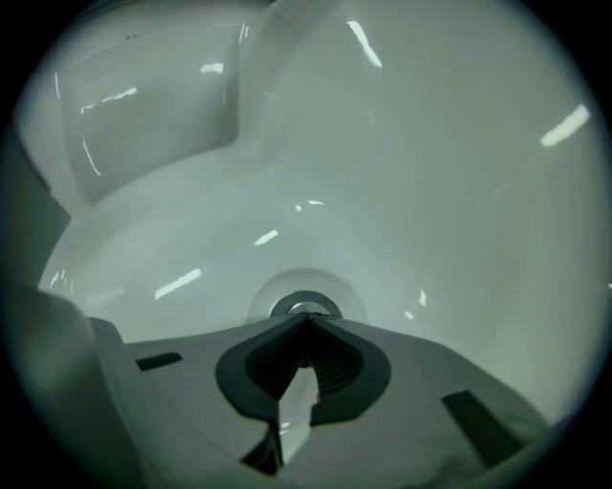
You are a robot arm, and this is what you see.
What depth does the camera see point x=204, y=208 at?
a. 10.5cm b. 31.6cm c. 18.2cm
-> b
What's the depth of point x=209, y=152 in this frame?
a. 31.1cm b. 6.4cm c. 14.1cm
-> a
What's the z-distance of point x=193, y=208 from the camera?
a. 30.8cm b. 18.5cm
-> a
